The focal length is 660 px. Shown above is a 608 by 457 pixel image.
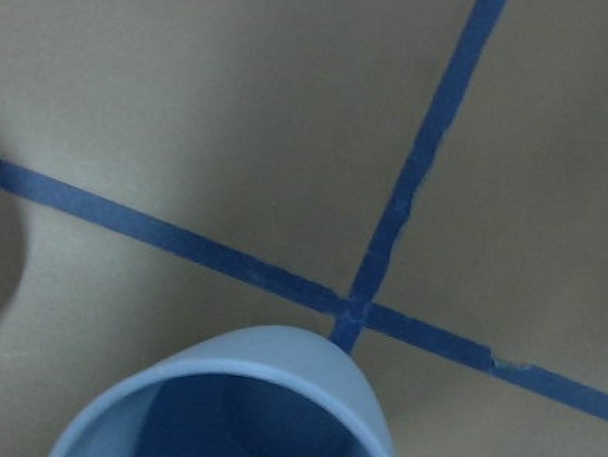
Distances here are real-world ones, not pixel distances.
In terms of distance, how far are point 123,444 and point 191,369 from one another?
0.053 metres

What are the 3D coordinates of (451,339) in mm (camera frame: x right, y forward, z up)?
(55, 243, -41)

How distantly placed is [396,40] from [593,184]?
8.8 cm

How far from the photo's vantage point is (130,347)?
24.6 centimetres

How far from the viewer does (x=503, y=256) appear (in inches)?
9.41

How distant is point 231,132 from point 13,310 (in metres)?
0.103

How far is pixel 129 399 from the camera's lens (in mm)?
177

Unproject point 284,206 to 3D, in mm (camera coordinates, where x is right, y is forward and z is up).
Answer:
(-7, 240, 8)

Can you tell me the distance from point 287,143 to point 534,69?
9.1 centimetres

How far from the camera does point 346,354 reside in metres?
0.241

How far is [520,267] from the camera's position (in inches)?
9.42

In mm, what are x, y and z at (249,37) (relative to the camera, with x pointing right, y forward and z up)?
(-19, 234, 66)

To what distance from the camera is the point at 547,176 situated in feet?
0.773

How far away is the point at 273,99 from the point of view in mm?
236

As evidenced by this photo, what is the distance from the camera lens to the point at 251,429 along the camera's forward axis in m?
0.238

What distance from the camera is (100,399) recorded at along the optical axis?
0.146 m

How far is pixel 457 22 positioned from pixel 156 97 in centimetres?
10.8
